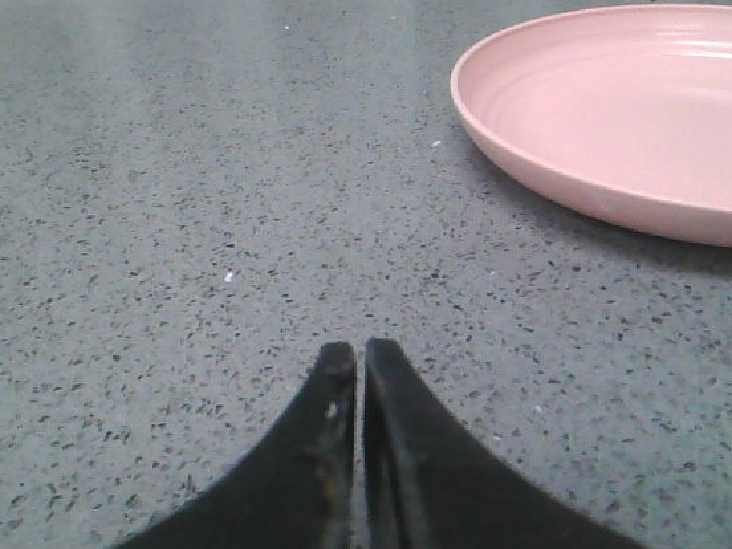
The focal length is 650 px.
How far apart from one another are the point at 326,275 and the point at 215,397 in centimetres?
5.8

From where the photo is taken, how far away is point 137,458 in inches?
6.50

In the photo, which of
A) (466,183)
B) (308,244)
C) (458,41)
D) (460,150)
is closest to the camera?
(308,244)

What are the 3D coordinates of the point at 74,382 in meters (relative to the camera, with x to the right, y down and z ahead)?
(-0.082, 0.030, 0.186)

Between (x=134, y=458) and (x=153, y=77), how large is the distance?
0.27 metres

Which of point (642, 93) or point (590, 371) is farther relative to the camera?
point (642, 93)

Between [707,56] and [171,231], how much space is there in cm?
26.7

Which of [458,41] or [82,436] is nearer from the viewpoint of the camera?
[82,436]

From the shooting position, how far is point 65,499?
0.16 metres

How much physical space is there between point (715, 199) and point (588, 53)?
0.421 feet

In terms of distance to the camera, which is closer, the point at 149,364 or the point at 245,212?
the point at 149,364

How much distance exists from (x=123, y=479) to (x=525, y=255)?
0.455ft

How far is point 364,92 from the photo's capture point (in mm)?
341

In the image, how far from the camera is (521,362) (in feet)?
0.60

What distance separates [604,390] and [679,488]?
0.03 m

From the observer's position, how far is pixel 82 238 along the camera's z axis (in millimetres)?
243

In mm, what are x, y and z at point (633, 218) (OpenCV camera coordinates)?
(83, -18, 206)

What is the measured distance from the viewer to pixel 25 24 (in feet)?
1.55

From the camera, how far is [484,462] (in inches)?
2.97

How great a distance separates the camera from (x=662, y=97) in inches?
12.01

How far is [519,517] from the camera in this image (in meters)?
0.06

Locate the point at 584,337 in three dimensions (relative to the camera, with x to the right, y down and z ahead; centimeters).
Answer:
(6.2, 1.8, 18.9)

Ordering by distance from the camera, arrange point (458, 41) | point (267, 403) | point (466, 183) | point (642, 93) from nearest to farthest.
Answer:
point (267, 403) → point (466, 183) → point (642, 93) → point (458, 41)
